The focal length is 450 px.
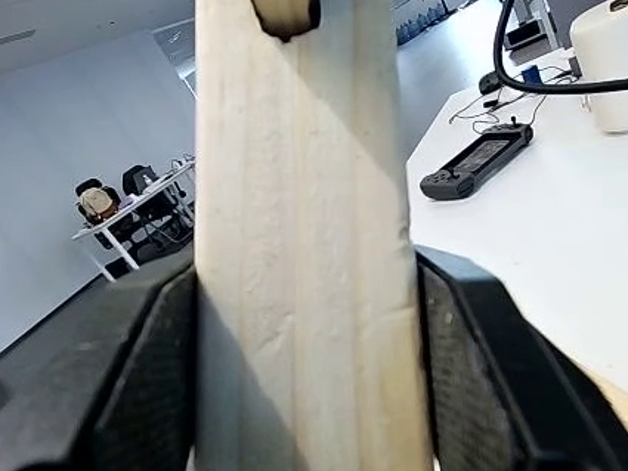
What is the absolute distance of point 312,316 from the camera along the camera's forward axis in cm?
7.8

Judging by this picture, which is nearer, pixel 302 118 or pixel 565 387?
pixel 565 387

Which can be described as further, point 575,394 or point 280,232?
point 280,232

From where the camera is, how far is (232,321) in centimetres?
7.9

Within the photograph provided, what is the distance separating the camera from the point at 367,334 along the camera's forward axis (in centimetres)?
7.8

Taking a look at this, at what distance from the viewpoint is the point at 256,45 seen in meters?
0.089

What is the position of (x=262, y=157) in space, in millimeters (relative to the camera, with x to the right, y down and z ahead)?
(-10, -15, 86)

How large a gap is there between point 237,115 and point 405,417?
0.063 m

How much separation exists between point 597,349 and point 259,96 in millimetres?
296

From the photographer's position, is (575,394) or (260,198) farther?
(260,198)

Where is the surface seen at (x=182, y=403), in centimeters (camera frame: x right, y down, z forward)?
(-2.2, 2.8, 7.5)

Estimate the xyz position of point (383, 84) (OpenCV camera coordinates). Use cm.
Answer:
(1.3, -2.9, 8.7)

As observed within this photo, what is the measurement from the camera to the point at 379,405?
75 millimetres

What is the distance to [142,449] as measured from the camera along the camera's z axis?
0.064 metres

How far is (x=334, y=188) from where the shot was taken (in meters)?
0.083

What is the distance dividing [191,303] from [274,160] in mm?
30

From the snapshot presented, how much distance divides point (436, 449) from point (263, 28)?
0.278 ft

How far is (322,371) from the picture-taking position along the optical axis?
0.076 metres

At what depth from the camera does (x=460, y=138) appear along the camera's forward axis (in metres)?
0.792

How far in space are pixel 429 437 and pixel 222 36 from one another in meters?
0.084

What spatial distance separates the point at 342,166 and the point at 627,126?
561mm
